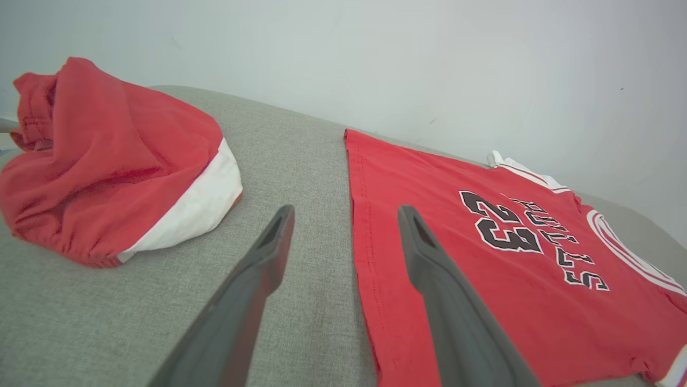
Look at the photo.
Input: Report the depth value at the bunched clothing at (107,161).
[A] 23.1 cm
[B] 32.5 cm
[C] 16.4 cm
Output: [C]
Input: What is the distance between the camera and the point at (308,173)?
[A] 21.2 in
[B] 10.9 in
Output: [B]
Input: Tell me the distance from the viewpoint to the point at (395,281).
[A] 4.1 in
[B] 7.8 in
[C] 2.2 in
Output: [B]
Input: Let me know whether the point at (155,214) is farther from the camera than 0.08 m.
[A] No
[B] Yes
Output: [B]
